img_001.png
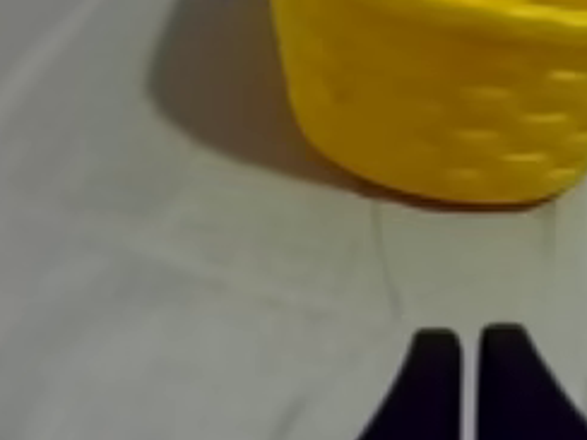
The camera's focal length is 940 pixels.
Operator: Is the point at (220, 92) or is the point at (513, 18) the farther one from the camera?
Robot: The point at (220, 92).
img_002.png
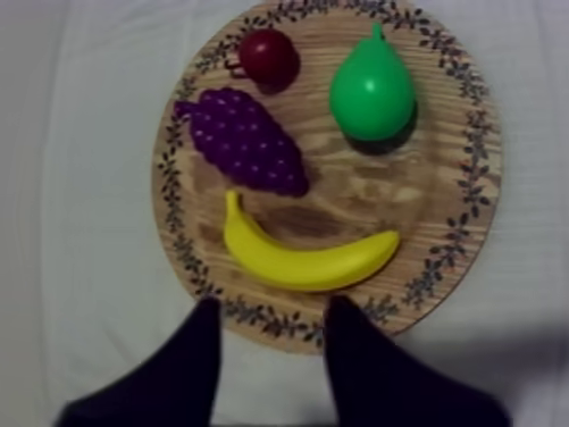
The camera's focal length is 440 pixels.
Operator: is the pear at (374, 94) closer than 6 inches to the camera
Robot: No.
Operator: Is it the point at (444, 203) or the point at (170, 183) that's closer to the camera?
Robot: The point at (444, 203).
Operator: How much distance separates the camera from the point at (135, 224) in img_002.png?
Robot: 18.1 inches.
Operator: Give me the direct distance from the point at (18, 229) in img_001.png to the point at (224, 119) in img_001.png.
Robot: 4.6 inches.
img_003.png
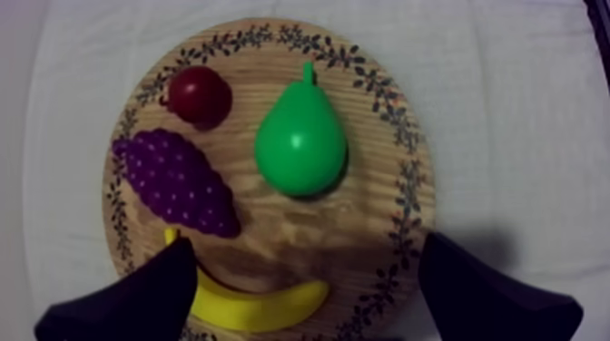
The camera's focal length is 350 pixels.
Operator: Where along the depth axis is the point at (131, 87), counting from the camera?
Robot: 13.9 inches.
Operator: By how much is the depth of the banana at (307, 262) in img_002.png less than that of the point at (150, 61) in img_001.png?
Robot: 5.0 inches.
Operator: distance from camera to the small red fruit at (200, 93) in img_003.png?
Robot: 10.9 inches.
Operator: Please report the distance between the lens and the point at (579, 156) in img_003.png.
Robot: 8.9 inches.
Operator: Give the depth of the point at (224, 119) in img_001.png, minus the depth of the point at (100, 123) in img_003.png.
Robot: 3.0 inches.
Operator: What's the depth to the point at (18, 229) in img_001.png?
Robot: 14.8 inches.
